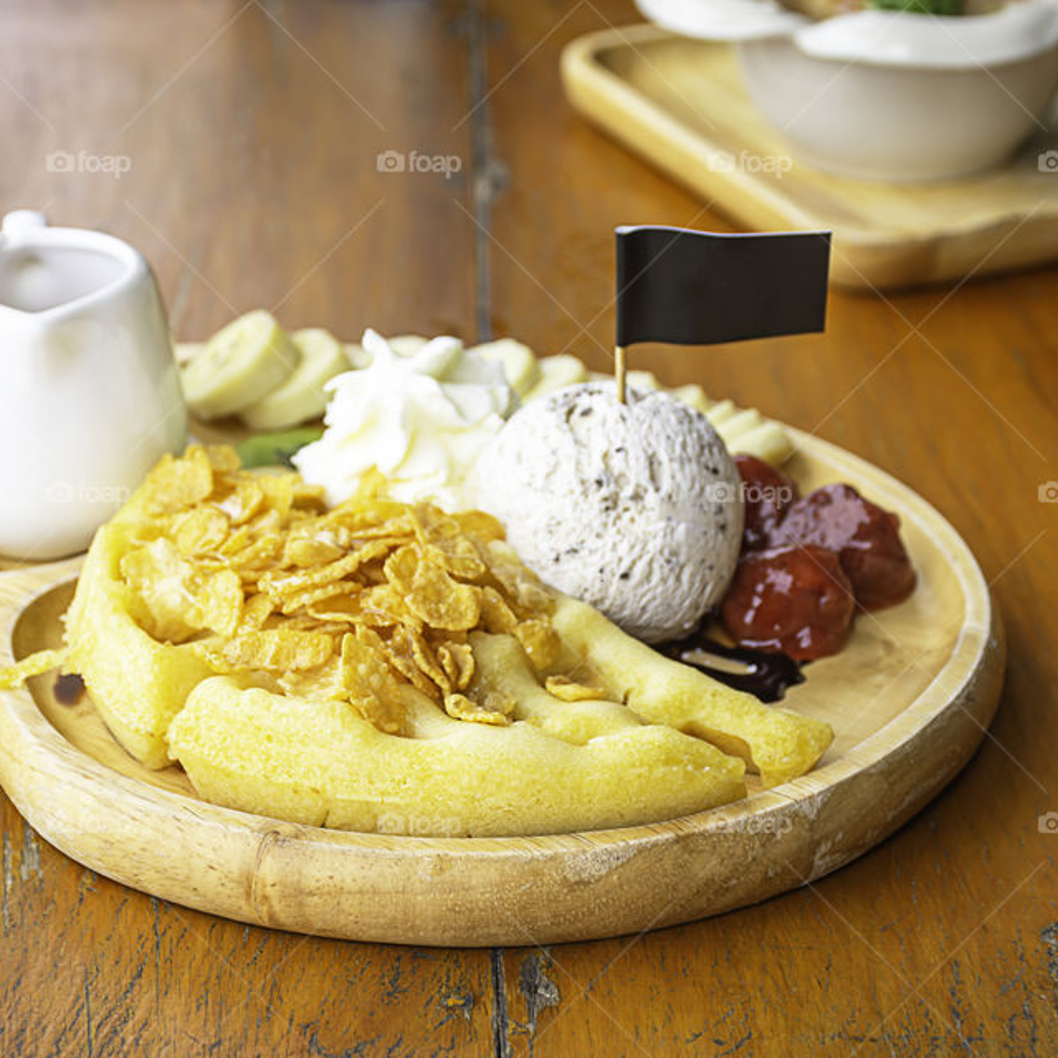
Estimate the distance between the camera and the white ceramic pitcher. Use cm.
Roughly 51.7 centimetres.

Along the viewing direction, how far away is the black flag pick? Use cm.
About 50.8 centimetres.

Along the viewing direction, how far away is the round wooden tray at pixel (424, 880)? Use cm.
I'd say 42.9 centimetres.

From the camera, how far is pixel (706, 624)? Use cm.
Close to 52.6 centimetres.

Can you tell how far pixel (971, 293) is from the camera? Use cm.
About 70.7 centimetres.

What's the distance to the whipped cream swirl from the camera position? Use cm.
It's 53.4 centimetres away.

